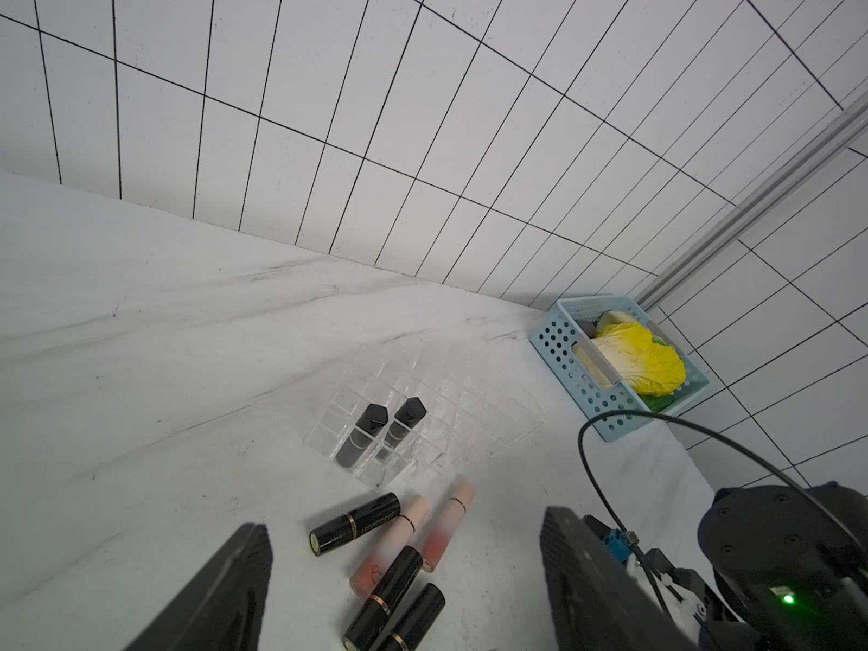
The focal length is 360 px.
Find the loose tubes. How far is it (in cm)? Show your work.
Location: (354, 522)
Endpoints: (310, 545), (399, 502)
Size in pixels = √((399 − 310)² + (545 − 502)²) = 99 px
Physical size ≈ 8.1 cm
Depth = focal length × physical size / size in pixels = 360 × 8.1 / 99 = 29.5 cm
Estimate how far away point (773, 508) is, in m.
0.195
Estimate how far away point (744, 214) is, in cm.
64.1
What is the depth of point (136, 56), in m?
0.358
